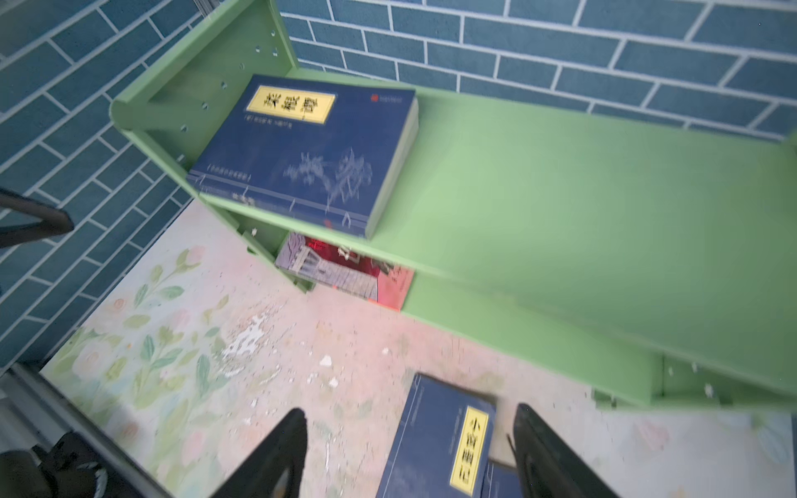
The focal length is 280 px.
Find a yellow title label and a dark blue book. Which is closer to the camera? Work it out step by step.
Yellow title label: at (283, 102), depth ≈ 26.8 cm
Dark blue book: at (436, 465), depth ≈ 38.6 cm
Compare the depths: 26.8 < 38.6
Closer: yellow title label
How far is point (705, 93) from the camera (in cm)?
36.4
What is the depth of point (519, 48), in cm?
42.2
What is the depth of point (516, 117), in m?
0.28
